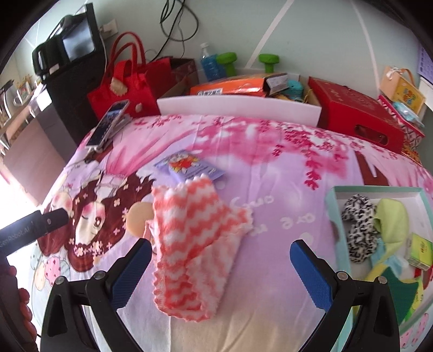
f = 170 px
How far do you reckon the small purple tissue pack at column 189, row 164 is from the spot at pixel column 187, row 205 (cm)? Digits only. 10.3
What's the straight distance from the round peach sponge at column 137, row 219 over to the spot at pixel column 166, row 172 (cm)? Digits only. 9.2
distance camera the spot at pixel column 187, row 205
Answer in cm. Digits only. 14.6
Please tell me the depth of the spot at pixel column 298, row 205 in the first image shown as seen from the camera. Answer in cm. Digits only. 20.0
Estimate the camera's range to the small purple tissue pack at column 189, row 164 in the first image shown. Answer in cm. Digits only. 23.5
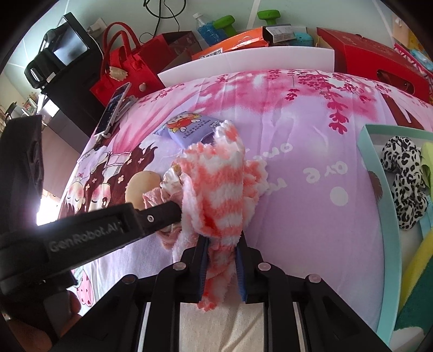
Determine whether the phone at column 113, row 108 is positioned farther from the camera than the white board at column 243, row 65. yes
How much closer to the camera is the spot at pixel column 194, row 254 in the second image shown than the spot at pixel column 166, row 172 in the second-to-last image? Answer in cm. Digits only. 16.4
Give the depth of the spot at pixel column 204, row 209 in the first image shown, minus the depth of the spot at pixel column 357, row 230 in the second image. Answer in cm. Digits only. 5.9
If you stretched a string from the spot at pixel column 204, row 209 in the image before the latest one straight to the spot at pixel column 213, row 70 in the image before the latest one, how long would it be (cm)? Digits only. 55.9
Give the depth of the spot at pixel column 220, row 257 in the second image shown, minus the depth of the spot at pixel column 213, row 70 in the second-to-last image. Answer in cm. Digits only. -38.0
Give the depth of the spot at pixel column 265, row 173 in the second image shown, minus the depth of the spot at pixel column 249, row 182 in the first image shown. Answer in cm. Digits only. -8.2
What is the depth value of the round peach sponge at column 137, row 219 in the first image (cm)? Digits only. 19.1
